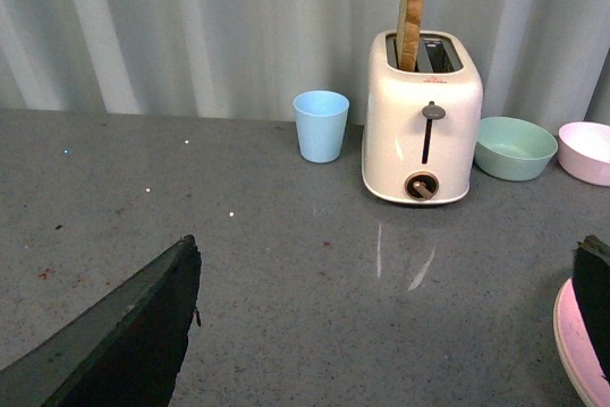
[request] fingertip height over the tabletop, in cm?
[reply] 27.8 centimeters.
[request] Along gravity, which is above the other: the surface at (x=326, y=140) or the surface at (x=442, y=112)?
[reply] The surface at (x=442, y=112).
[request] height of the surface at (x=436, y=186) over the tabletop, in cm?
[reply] 4.9 centimeters.
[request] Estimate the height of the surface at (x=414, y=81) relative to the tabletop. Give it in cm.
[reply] 16.7 centimeters.
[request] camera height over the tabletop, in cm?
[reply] 34.9 centimeters.
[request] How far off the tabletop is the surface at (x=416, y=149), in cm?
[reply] 9.5 centimeters.
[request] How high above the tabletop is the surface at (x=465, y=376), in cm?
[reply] 0.0 centimeters.
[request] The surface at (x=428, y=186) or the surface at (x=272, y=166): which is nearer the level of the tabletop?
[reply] The surface at (x=272, y=166).
